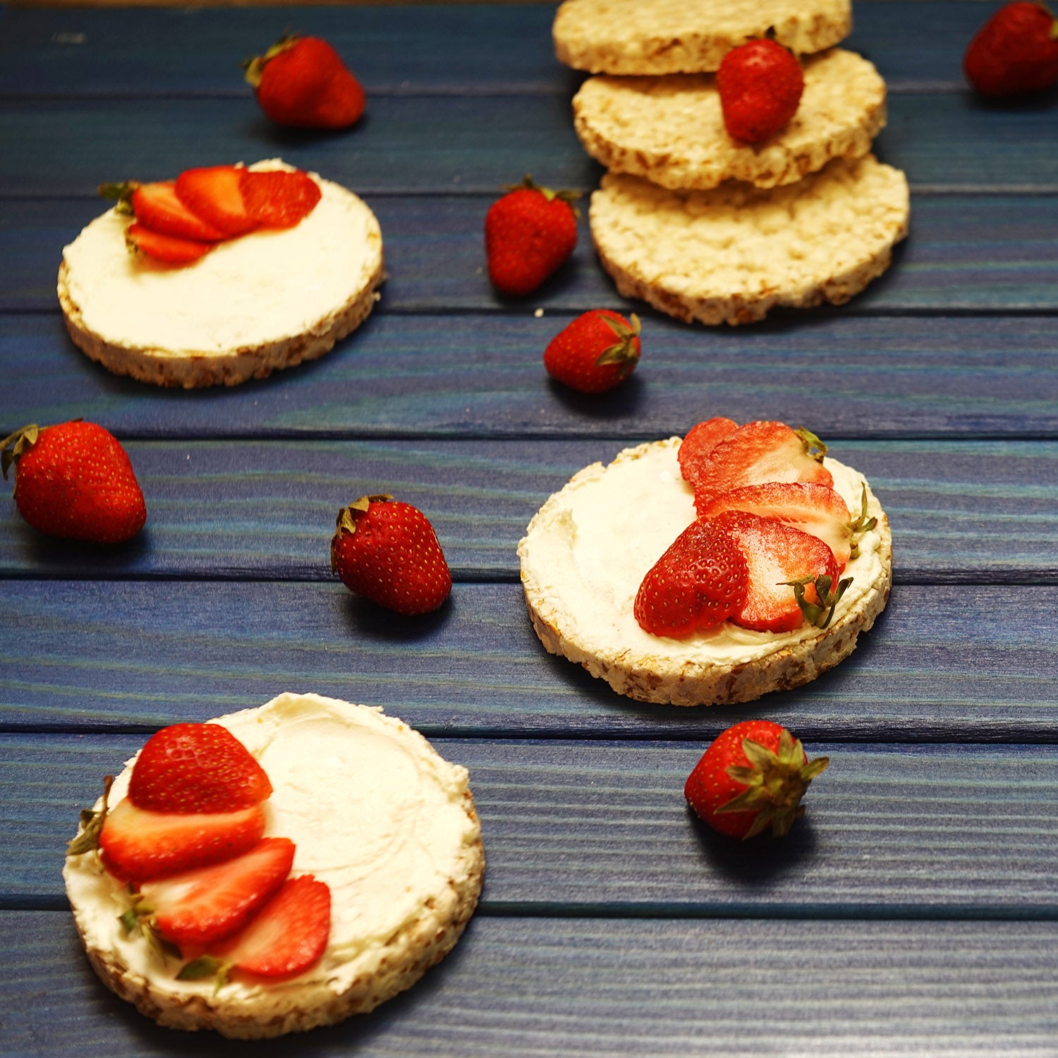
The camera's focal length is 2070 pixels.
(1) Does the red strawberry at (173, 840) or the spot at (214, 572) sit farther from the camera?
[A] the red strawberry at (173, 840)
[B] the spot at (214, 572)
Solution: [B] the spot at (214, 572)
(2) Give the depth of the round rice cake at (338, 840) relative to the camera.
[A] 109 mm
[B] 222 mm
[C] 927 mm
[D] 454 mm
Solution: [D] 454 mm
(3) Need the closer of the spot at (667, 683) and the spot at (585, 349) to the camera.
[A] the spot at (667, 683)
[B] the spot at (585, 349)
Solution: [A] the spot at (667, 683)
